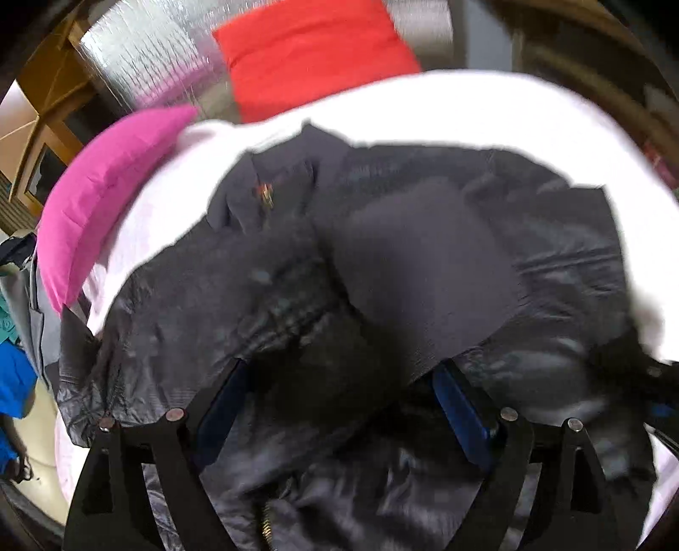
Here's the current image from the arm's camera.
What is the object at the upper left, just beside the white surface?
It is a bright pink cushion.
What's the front-to-back distance from the point at (x=467, y=110) to pixel (x=197, y=205), relative to the camera (mm)?
76
Out of pixel (x=199, y=146) and pixel (x=243, y=201), which one is the farther away?
pixel (x=199, y=146)
Can you tell how far pixel (x=534, y=340) is from the camera (mm)?
105
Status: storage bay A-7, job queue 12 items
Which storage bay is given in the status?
The storage bay is A-7.
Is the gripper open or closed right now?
It is open.
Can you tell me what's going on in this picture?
A gripper with blue-padded fingers is over a crumpled black jacket on a white surface, with a pink cushion and a red cushion behind it.
Tell me the distance from the camera to pixel (x=353, y=483). I need it in mm.
101
